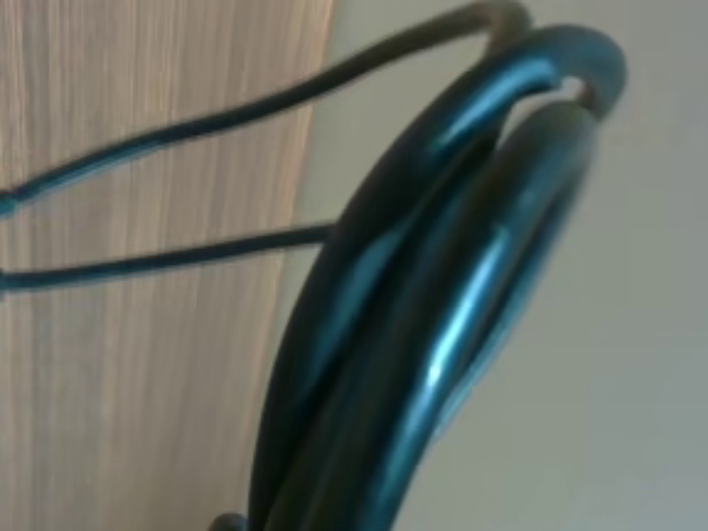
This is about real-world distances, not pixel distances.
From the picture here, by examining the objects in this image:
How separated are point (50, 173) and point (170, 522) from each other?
1.234ft

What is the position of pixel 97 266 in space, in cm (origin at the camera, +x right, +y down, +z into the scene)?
(-14.3, 0.1, 43.2)

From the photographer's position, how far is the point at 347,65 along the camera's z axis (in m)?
0.53

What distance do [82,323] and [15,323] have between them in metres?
0.05

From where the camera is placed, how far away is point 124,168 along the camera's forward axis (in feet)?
1.38

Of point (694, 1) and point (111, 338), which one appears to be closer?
point (694, 1)

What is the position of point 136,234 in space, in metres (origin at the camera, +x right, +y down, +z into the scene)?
(-0.127, -0.018, 0.453)

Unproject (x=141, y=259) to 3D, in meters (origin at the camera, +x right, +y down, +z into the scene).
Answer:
(-0.126, -0.004, 0.460)

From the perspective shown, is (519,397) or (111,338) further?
(519,397)

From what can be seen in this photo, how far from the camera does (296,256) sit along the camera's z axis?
0.61m

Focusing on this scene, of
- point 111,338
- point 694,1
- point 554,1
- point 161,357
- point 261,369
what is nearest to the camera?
point 694,1

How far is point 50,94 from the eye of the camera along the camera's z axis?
0.36 meters

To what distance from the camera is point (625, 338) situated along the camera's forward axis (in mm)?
485

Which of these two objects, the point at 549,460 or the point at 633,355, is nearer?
the point at 633,355

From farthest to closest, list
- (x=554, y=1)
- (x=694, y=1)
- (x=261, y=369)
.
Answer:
1. (x=261, y=369)
2. (x=554, y=1)
3. (x=694, y=1)

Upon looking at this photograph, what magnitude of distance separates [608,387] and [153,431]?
1.011 feet

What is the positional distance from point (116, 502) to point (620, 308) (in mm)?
368

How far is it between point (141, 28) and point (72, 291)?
5.78 inches

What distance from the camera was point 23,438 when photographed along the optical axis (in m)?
0.45

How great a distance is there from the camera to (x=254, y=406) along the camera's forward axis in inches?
26.75

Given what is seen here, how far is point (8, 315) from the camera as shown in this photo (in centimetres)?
39.6

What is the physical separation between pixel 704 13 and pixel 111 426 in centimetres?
41.9

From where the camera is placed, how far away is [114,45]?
378mm
